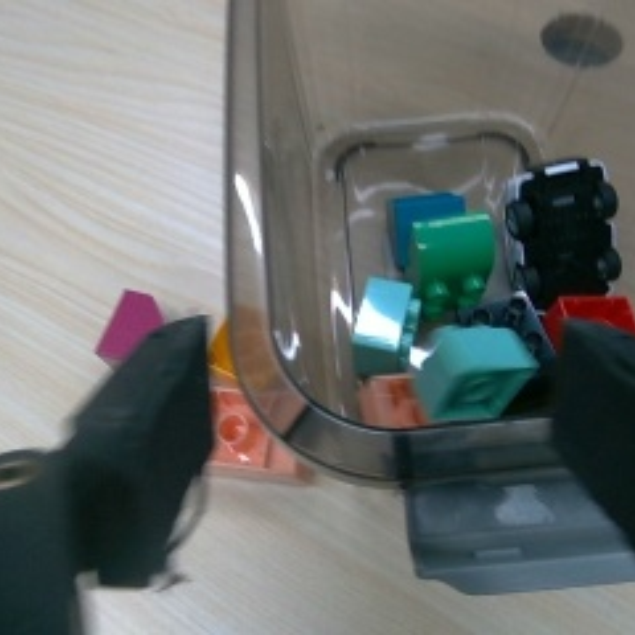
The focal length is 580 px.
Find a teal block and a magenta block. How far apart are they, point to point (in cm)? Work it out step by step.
Teal block: pixel (384, 324), depth: about 23.1 cm
Magenta block: pixel (136, 318), depth: about 24.5 cm
Gap across the image: about 10.4 cm
Depth gap = 24.5 - 23.1 = 1.4 cm
Total distance = sqrt(gap across the image^2 + depth gap^2) = sqrt(10.4^2 + 1.4^2) = 10.5 cm
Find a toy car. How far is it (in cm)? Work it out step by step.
Location: (562, 197)
Edge pixels: (559, 163), (565, 292)
Span in pixels = sqrt((565 - 559)^2 + (292 - 163)^2) = 129 px
Physical span: about 5.4 cm
Distance = focal length * physical span / span in pixels = 580 * 5.4 / 129 = 24.3 cm
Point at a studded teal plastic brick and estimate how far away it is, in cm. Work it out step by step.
Location: (451, 257)
Edge pixels: (408, 265), (490, 265)
Span in pixels = 490 - 408 = 82 px
Physical span: about 3.3 cm
Distance = focal length * physical span / span in pixels = 580 * 3.3 / 82 = 23.3 cm
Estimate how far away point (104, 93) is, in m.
0.351
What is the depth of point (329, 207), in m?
0.303
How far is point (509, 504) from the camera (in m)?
0.123
